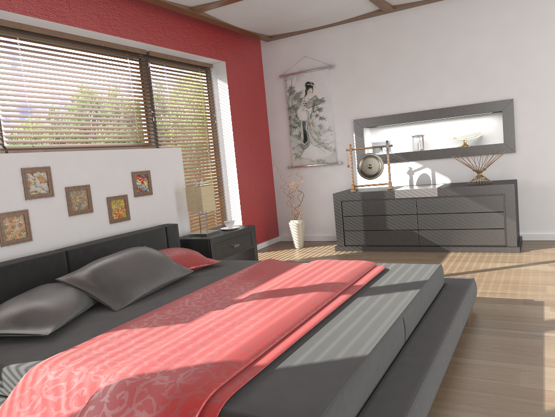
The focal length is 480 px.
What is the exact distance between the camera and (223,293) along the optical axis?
99.2 inches

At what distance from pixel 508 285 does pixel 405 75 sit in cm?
260

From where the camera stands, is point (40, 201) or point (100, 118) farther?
point (100, 118)

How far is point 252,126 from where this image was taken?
557 cm

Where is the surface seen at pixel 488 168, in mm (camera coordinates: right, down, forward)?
(2091, -396, 4774)

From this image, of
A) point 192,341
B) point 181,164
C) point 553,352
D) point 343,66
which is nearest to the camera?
point 192,341

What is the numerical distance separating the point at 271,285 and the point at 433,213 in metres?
3.02

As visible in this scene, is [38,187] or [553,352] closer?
[553,352]

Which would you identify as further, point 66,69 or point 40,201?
point 66,69

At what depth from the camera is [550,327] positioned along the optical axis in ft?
8.25

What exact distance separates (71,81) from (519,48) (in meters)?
3.97

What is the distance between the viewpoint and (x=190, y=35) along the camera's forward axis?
4645mm

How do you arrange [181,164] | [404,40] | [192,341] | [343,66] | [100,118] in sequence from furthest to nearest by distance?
[343,66] → [404,40] → [181,164] → [100,118] → [192,341]

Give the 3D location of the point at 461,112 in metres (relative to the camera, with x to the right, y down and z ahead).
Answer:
(1.84, -0.96, 4.81)

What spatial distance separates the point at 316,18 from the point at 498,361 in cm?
357

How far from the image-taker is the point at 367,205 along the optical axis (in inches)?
191

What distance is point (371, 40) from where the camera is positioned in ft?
16.9

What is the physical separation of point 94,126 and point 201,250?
131 cm

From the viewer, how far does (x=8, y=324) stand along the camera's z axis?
7.08 feet

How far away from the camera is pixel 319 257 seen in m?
4.82

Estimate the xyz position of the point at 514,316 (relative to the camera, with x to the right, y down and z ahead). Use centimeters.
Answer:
(134, 61, 273)

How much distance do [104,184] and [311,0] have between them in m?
2.32

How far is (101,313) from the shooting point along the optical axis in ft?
8.10
